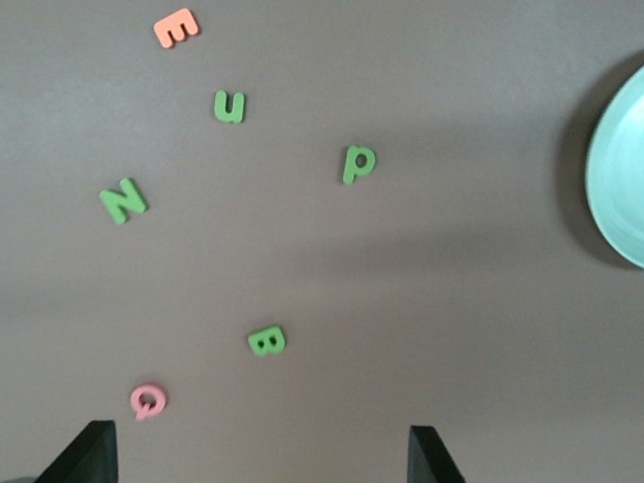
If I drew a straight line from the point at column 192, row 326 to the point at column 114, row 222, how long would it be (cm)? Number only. 12
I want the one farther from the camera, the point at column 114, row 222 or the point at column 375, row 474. point at column 375, row 474
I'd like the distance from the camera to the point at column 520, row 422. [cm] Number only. 51
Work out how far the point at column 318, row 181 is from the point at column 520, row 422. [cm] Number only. 32
